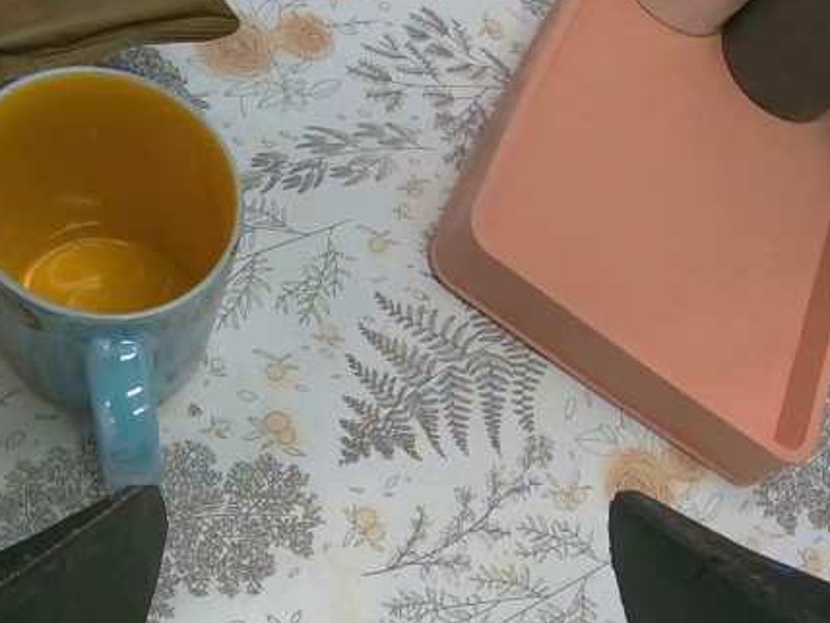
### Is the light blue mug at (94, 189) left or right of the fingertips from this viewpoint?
left

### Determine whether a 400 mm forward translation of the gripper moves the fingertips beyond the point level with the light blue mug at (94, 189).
Yes.

